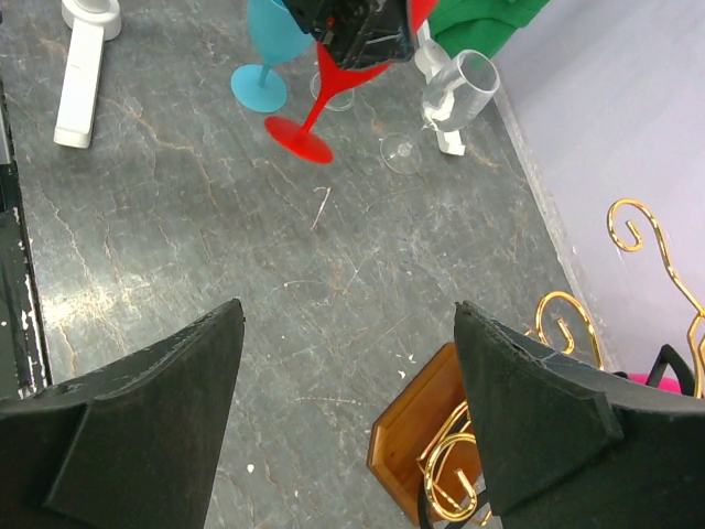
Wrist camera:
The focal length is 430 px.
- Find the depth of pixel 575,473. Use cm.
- The camera is 6.9 centimeters from pixel 575,473.
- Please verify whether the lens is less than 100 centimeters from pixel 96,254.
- yes
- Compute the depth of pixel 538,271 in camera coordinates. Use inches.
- It's roughly 26.4 inches from the lens.
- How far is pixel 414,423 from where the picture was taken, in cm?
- Close to 49.7 centimeters.
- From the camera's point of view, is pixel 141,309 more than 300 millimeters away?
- yes
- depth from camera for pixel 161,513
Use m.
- Somewhere near 0.087 meters.
